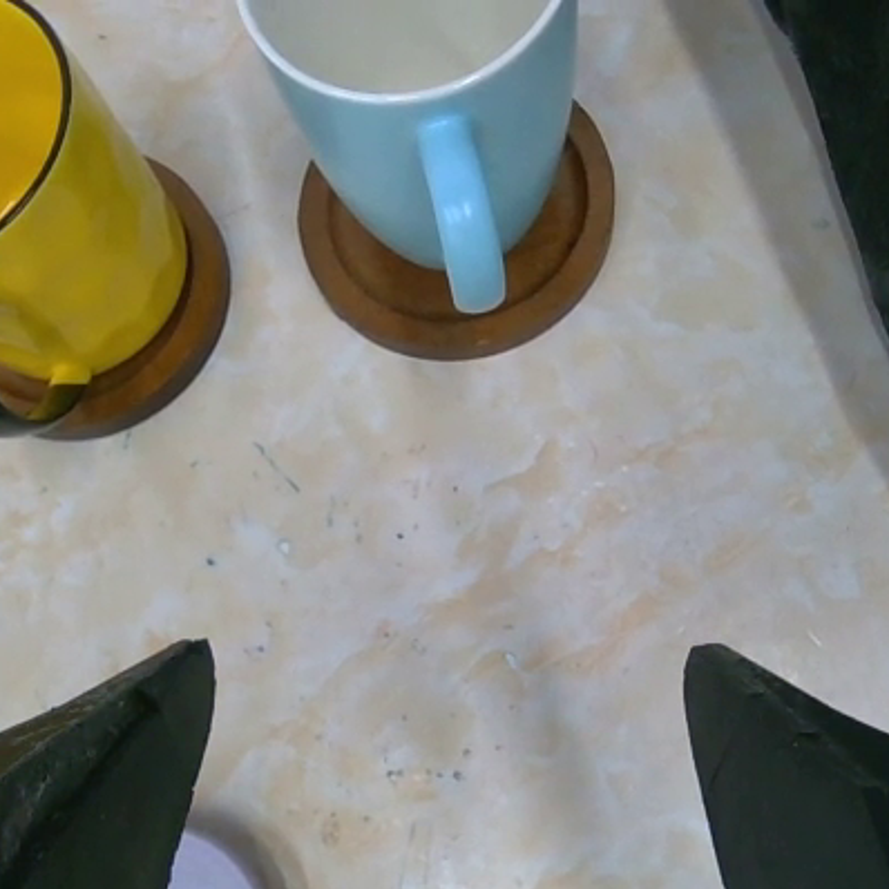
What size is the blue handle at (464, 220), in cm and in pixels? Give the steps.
Physical size ≈ 4.4 cm
Edges: (442, 119), (485, 311)
Size in pixels = √((485 - 442)² + (311 - 119)²) = 197 px
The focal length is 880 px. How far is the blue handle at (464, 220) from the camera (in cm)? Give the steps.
Depth = focal length × physical size / size in pixels = 880 × 4.4 / 197 = 19.7 cm
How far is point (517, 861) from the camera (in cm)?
26.6
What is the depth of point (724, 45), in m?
0.309
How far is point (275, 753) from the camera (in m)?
0.281
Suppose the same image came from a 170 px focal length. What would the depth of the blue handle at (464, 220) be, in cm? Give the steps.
Depth = focal length × physical size / size in pixels = 170 × 4.4 / 197 = 3.8 cm
